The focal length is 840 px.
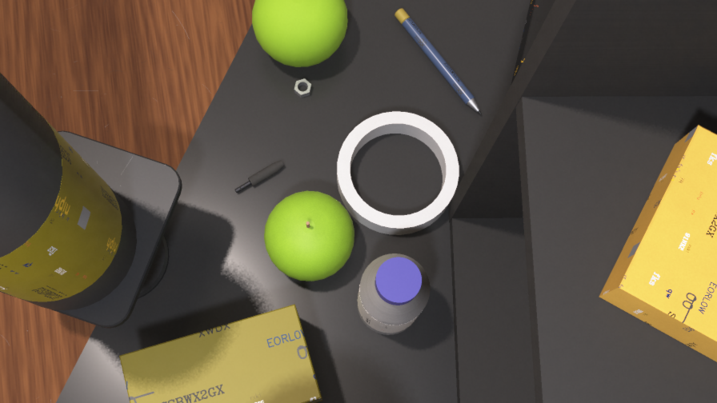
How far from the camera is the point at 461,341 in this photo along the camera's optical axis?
635 mm

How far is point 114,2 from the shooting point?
71.5 cm

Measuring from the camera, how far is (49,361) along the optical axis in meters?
0.64

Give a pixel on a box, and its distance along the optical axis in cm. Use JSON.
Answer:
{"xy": [227, 365], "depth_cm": 56.4}

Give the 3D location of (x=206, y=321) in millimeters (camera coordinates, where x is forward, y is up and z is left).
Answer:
(647, -93, 117)

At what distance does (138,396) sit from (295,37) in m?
0.29

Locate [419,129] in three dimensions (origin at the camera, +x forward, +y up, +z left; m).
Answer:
(0.668, 0.058, -0.049)

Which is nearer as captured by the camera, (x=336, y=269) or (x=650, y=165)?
(x=650, y=165)

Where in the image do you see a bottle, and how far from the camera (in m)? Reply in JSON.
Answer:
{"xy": [392, 293], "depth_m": 0.543}

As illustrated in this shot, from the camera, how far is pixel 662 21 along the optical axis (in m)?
0.34

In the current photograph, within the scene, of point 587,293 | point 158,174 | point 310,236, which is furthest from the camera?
point 310,236

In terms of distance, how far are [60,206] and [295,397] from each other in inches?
8.94

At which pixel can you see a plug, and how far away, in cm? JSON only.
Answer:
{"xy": [262, 175], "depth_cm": 67.0}

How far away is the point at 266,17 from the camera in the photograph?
64.7 centimetres

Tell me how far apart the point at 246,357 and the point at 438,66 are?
29.3 centimetres

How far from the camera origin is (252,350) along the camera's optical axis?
0.57 meters

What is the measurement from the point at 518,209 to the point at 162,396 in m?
0.29

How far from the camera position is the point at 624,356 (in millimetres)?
381

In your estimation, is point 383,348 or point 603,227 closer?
point 603,227

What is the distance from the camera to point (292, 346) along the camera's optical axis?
0.57 m
